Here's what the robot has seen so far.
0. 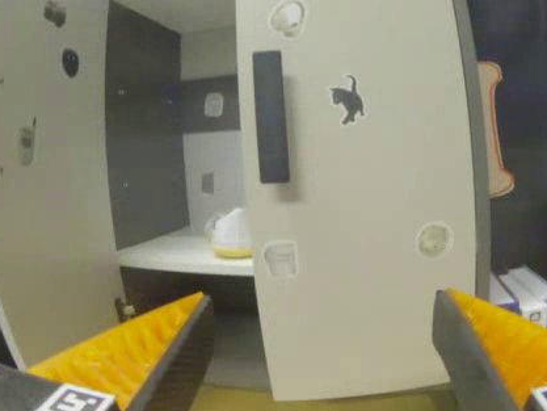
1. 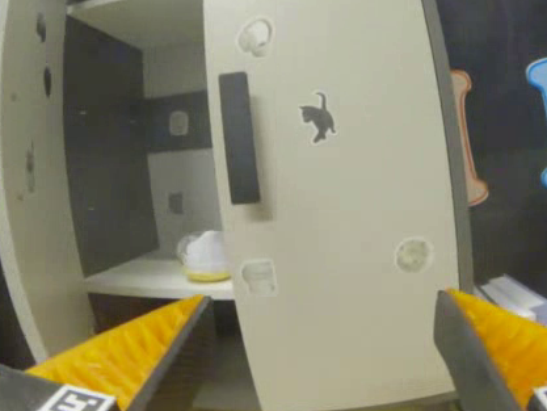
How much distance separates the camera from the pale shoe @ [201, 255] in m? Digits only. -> 0.553
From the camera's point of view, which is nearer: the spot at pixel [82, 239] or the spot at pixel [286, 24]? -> spot at pixel [286, 24]
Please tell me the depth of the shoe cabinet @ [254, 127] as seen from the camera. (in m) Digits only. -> 0.434
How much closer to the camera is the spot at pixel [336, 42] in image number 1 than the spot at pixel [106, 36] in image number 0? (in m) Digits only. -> 0.151
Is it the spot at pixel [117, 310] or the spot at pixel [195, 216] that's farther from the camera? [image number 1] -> spot at pixel [195, 216]
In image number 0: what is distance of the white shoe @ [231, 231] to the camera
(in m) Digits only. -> 0.569
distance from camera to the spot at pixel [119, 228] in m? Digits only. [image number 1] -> 0.691
